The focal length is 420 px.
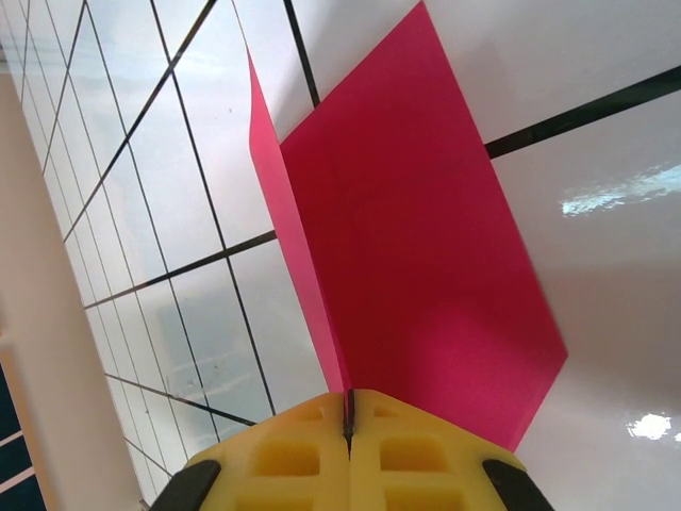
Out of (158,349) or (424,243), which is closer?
(424,243)

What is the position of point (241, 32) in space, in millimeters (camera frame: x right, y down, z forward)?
(-39, -89, 164)

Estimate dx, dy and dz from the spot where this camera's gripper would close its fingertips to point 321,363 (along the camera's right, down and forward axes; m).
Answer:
(-0.010, 0.009, 0.084)

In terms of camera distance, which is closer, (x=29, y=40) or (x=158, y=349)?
(x=158, y=349)

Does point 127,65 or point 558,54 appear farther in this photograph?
point 127,65

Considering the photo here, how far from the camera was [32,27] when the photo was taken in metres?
0.422

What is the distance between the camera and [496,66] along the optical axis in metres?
0.095

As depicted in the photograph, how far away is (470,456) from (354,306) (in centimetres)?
8.6

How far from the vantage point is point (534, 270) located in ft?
0.327

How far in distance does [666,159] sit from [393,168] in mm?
64

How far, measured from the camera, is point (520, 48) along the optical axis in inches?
3.55

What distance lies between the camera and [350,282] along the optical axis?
14.5cm

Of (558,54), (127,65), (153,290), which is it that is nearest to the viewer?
(558,54)

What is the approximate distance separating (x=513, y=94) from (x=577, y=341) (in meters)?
0.058

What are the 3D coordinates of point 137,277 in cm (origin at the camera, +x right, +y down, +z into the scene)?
(-17.3, 1.5, 35.8)

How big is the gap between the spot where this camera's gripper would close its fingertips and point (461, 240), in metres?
0.053

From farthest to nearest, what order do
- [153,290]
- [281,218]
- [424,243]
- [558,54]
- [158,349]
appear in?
[158,349], [153,290], [281,218], [424,243], [558,54]

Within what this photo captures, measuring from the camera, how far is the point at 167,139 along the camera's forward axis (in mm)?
241

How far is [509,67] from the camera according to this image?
9.3 cm

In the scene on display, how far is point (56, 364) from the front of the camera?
0.608 metres

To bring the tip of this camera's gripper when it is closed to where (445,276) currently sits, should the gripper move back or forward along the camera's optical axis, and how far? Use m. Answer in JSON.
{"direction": "forward", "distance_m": 0.023}

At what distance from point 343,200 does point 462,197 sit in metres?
0.044

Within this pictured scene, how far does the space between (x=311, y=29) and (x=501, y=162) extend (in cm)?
7.9

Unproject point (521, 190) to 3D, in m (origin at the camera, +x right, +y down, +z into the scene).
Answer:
(0.042, -0.016, 0.097)

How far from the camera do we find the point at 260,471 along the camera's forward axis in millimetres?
66

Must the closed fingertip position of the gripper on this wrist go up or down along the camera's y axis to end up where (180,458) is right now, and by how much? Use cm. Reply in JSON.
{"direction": "down", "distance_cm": 15.6}

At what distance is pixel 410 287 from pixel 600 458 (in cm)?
6.3
